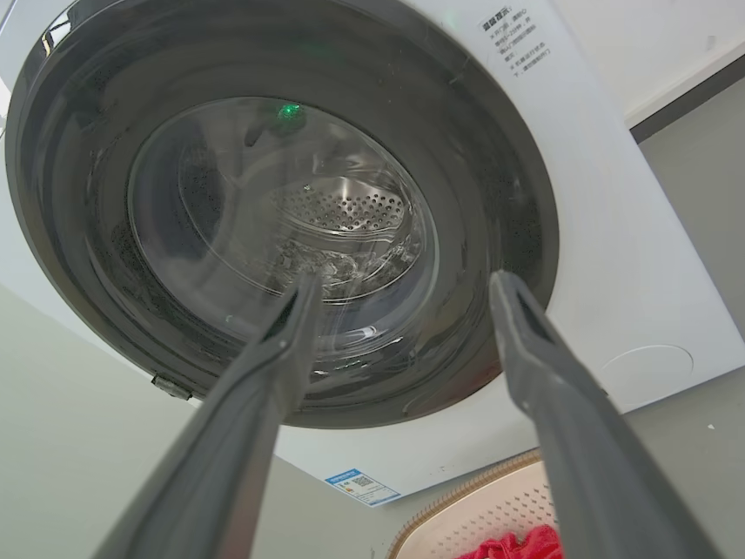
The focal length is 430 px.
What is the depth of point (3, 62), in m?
0.367
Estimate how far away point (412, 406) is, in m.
0.507
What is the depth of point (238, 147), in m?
0.402
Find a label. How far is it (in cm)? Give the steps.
Pixel: (523, 49)
Edges: (499, 10), (534, 66)
Size in pixels = sqrt((534 - 499)^2 + (66 - 10)^2) = 66 px
Actual size ≈ 4.6 cm
Depth = focal length * actual size / size in pixels = 430 * 4.6 / 66 = 30.0 cm
